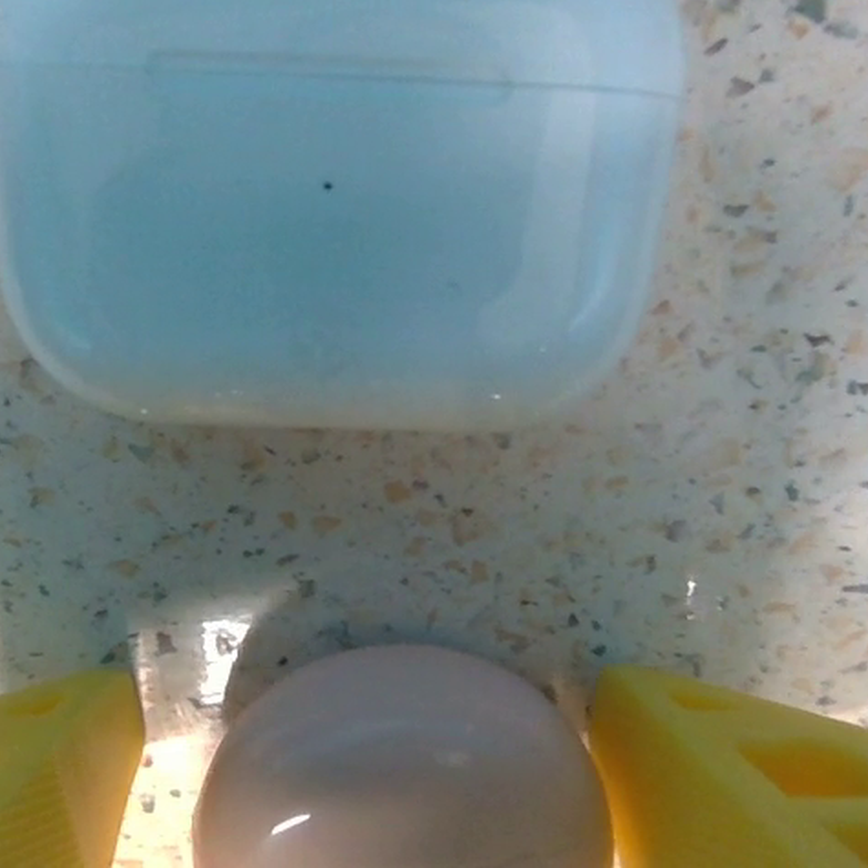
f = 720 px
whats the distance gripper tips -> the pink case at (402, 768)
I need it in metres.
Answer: approx. 0.018 m
